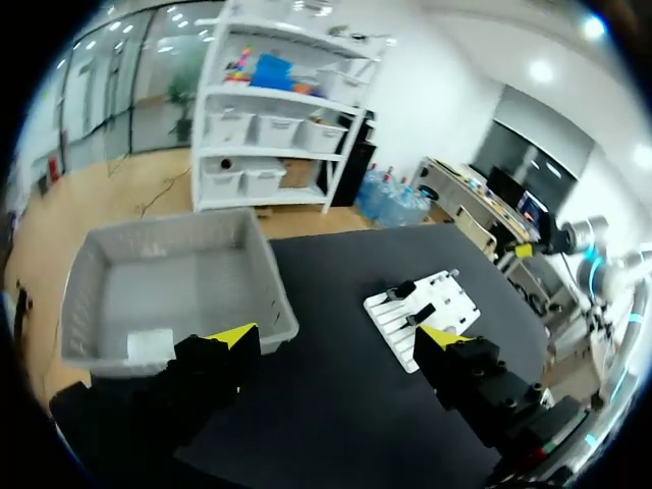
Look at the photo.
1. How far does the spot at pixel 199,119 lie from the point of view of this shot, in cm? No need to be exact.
Somewhere near 92 cm.
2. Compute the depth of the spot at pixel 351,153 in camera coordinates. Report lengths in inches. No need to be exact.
68 in from the camera.
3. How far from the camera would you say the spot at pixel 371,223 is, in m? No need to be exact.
Maybe 2.11 m.
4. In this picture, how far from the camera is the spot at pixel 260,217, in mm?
About 1668 mm.
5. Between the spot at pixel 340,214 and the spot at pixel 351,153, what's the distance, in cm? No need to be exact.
Approximately 60 cm.
